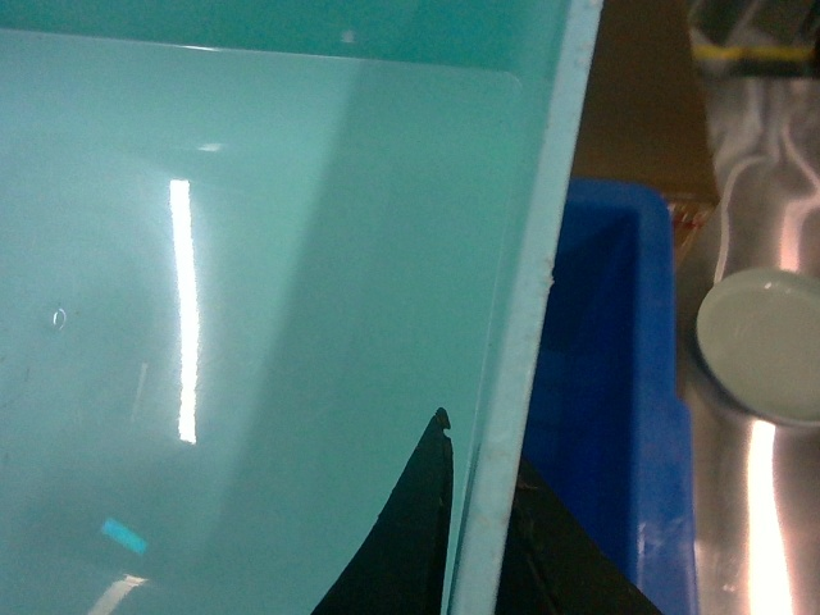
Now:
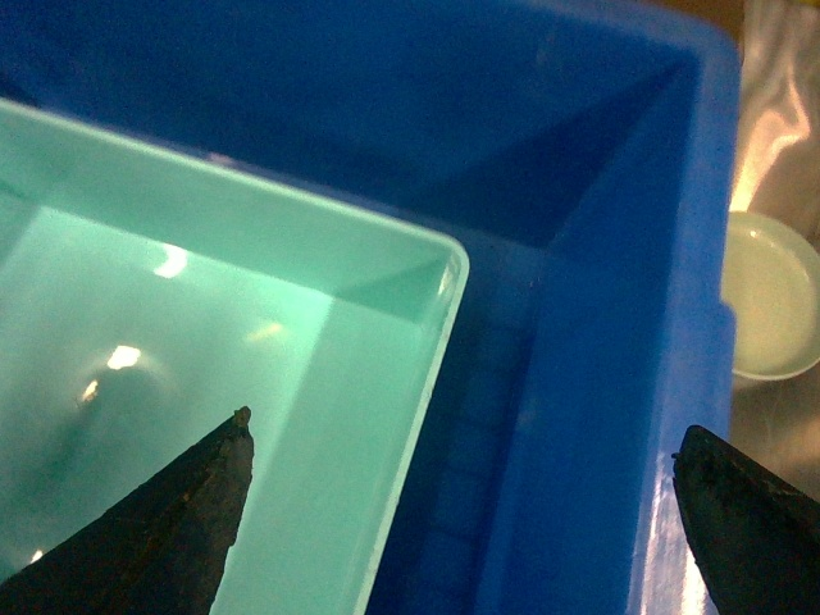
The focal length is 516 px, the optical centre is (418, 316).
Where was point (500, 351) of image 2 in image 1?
[542, 440]
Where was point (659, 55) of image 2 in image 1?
[608, 209]
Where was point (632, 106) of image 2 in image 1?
[600, 242]
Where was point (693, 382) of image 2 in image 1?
[660, 466]
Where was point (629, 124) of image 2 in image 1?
[603, 254]
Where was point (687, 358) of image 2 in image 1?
[653, 447]
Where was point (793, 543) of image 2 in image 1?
on the gripper
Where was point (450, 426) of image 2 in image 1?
hidden
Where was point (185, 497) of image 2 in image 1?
on the gripper
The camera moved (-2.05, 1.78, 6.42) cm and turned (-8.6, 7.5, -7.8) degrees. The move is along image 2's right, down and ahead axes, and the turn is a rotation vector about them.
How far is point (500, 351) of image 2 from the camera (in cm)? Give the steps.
Same point in image 1: (542, 440)
Lens distortion: small
Corrected for the turn = (542, 440) rotated by (8.6, -7.5, 7.8) degrees = (458, 369)
Shift in x = 458 - 500 = -42 px
Pixels from centre = 458 - 418 = 40 px
Depth = (focal length * move right - pixels from centre * move ahead) / shift = (516 * (-2.05) - 40 * 6.42) / (-42) = (-1057.8 - 256.8) / (-42) = -1314.6 / (-42) = 31.3 cm
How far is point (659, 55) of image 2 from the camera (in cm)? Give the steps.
Same point in image 1: (608, 209)
Lens distortion: small
Corrected for the turn = (608, 209) rotated by (8.6, -7.5, 7.8) degrees = (558, 154)
Shift in x = 558 - 659 = -101 px
Pixels from centre = 558 - 418 = 140 px
Depth = (focal length * move right - pixels from centre * move ahead) / shift = (516 * (-2.05) - 140 * 6.42) / (-101) = (-1057.8 - 898.8) / (-101) = -1956.6 / (-101) = 19.4 cm
